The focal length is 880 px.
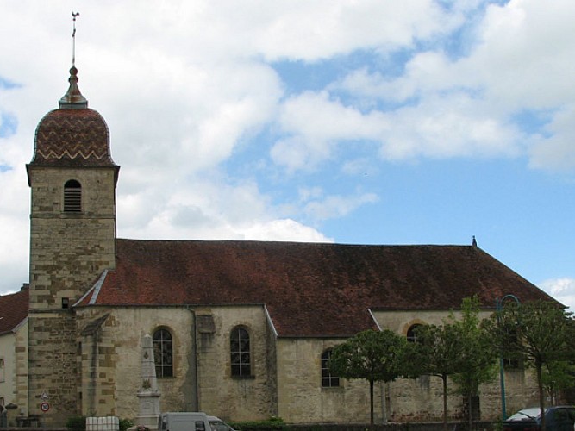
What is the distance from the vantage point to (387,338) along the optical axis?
3334cm

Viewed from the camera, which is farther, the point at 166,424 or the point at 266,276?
the point at 266,276

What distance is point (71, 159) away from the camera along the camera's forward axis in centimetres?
3966

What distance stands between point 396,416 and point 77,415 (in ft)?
45.4

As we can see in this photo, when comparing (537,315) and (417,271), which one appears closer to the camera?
(537,315)

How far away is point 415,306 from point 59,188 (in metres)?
17.1

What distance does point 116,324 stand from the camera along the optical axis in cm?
3716

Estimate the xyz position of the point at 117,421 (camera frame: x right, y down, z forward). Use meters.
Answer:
(-6.56, 7.98, 34.16)

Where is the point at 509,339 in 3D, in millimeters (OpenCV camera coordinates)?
(7377, 4103, 29309)

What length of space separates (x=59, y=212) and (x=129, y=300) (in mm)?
5296

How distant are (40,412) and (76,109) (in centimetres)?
1356

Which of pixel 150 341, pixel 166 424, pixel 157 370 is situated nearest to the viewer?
pixel 166 424

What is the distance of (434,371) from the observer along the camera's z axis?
105 ft

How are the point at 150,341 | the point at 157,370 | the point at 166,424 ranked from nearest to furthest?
the point at 166,424 → the point at 150,341 → the point at 157,370

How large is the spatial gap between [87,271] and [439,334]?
15.9 metres

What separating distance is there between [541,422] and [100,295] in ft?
62.5

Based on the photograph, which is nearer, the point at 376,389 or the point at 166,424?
the point at 166,424

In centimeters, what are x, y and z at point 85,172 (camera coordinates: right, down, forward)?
(-906, -192, 3969)

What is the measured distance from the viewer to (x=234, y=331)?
3909 centimetres

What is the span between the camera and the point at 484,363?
3240 centimetres

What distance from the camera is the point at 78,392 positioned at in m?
37.2

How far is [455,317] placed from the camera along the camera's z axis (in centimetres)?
4115

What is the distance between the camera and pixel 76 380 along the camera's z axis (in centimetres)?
3791
